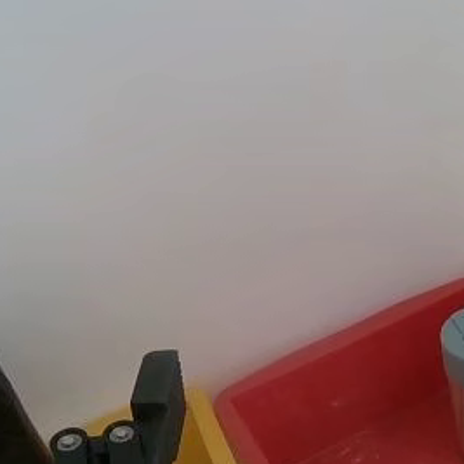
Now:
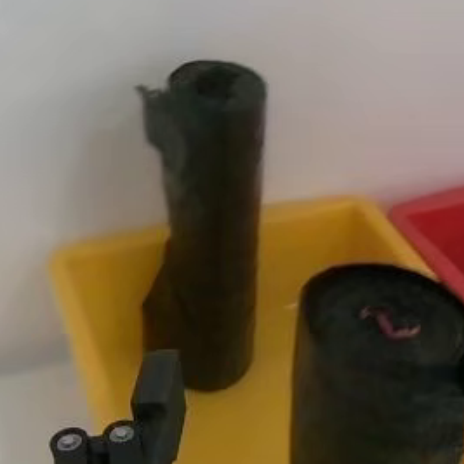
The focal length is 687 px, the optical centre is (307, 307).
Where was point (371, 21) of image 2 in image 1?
[101, 238]
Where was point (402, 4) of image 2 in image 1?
[129, 212]
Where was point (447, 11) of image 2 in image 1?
[187, 200]
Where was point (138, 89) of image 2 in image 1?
out of view
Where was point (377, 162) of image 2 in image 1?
[186, 354]
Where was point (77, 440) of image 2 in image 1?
on the gripper
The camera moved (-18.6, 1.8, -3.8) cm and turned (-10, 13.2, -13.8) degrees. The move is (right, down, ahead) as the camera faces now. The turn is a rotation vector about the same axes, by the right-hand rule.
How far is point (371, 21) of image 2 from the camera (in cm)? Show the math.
In image 1: (101, 238)
Lens distortion: small
Corrected for the turn = (101, 238) rotated by (10, -13.2, 13.8) degrees = (-58, 24)
Shift in x = -58 - 371 = -429 px
Pixels from centre = -58 - 307 = -365 px
Depth = (focal length * move right - pixels from centre * move ahead) / shift = (687 * (-18.6) - (-365) * (-3.8)) / (-429) = (-12778.2 - 1387) / (-429) = -14165.2 / (-429) = 33.0 cm
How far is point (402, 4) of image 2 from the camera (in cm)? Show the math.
In image 1: (129, 212)
Lens distortion: small
Corrected for the turn = (129, 212) rotated by (10, -13.2, 13.8) degrees = (-18, 4)
Shift in x = -18 - 402 = -420 px
Pixels from centre = -18 - 307 = -325 px
Depth = (focal length * move right - pixels from centre * move ahead) / shift = (687 * (-18.6) - (-325) * (-3.8)) / (-420) = (-12778.2 - 1235) / (-420) = -14013.2 / (-420) = 33.4 cm
